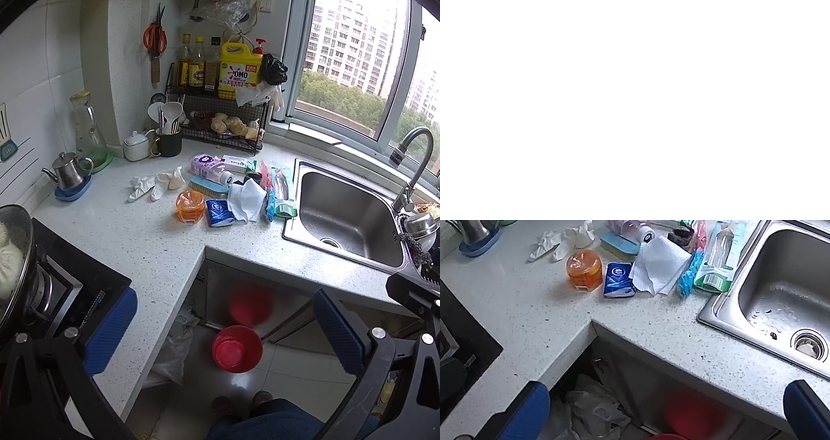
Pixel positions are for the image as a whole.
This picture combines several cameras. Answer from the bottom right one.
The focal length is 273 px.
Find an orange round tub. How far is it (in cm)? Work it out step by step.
Location: (584, 270)
Edge pixels: (565, 269), (603, 269)
Span in the image = 603 − 565 = 38 px
True span ≈ 6.7 cm
Depth = focal length × true span / span in the image = 273 × 6.7 / 38 = 48.1 cm
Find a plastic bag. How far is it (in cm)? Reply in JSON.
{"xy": [584, 429], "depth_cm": 82.8}
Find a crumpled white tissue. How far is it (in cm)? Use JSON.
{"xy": [659, 265], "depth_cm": 46.8}
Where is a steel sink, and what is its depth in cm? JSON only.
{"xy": [820, 292], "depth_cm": 66.9}
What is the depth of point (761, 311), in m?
0.680
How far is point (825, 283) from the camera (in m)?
0.642
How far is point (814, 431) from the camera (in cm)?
7.4
